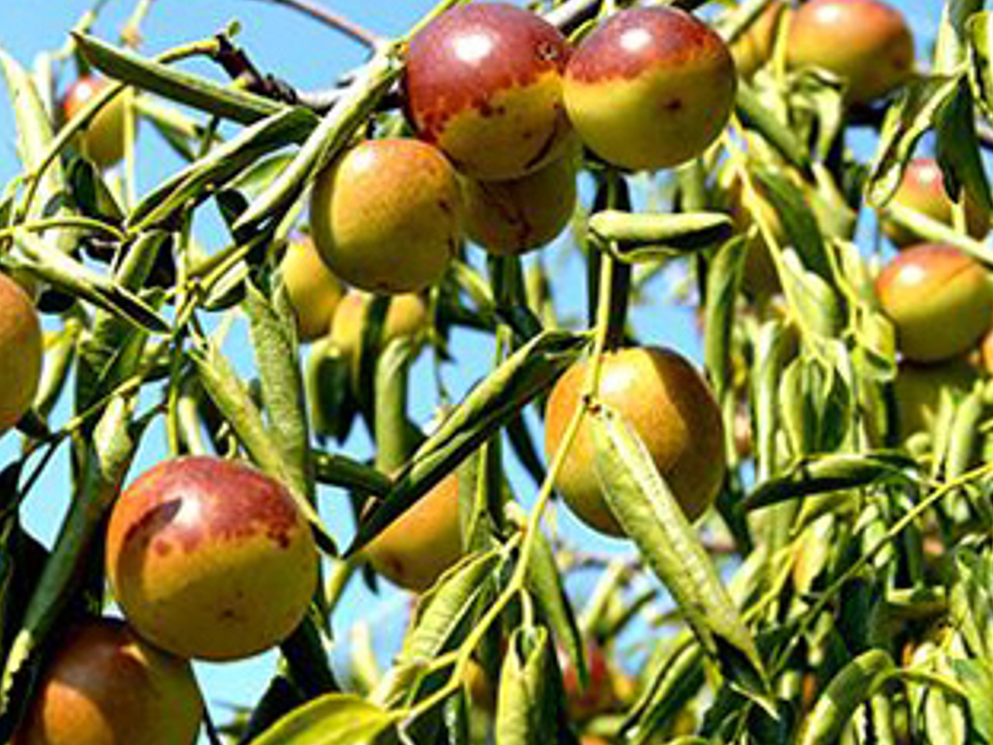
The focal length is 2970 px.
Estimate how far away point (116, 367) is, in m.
0.479
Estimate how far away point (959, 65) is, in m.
0.522
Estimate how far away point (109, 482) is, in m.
0.459
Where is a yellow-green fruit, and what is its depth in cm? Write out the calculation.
Location: (211, 558)
Edges: (116, 504), (303, 612)
Size in the image = sqrt((303 - 116)**2 + (612 - 504)**2) = 216 px
True size ~ 3.2 cm
Distance from the camera = focal length * true size / size in the image = 2970 * 3.2 / 216 = 44.0 cm
